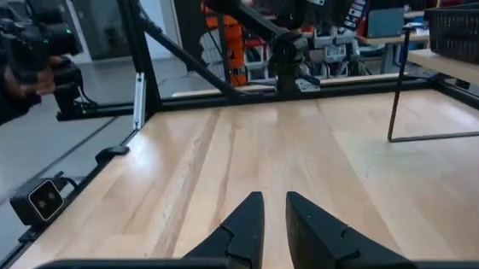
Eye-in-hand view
* **the black basket near (473,29) horizontal side vs hand:** right
* **the black basket near (473,29) forward offset from the jaw tips along the tool axis:** 21 cm
* **wrist frame vert delta from the gripper axis to the black basket near (473,29):** up 8 cm
